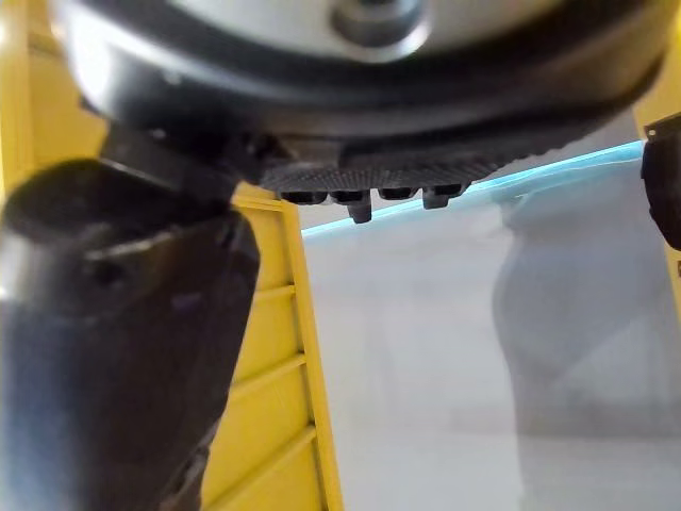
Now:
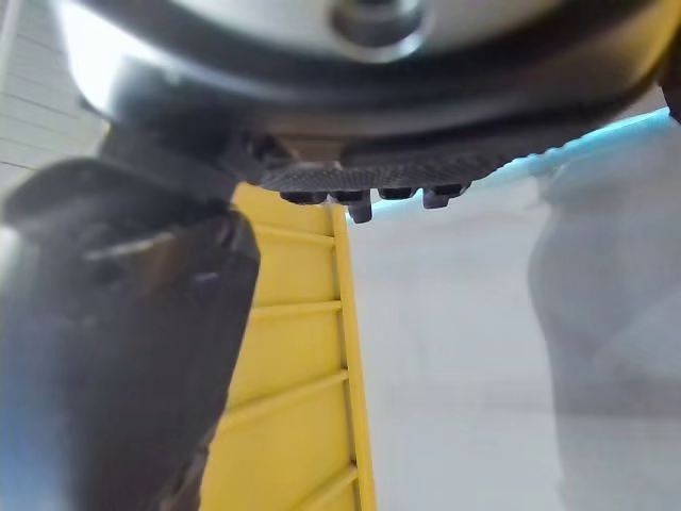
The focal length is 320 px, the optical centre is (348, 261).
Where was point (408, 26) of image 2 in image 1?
moved
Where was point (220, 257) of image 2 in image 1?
on the gripper
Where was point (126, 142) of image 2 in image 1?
on the gripper
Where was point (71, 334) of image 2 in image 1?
moved
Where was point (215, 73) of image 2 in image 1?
moved
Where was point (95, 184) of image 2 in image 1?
on the gripper
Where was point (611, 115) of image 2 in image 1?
on the gripper
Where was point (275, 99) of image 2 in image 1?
moved
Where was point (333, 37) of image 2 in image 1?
moved
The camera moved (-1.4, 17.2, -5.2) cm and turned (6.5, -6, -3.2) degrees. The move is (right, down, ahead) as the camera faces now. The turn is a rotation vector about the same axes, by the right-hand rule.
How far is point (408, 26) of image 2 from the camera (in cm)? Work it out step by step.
Same point in image 1: it moved, so can't triangulate
Depth: about 4.5 cm
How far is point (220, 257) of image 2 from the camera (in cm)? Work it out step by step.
Same point in image 1: it moves with the camera, so can't triangulate
Depth: about 5.8 cm
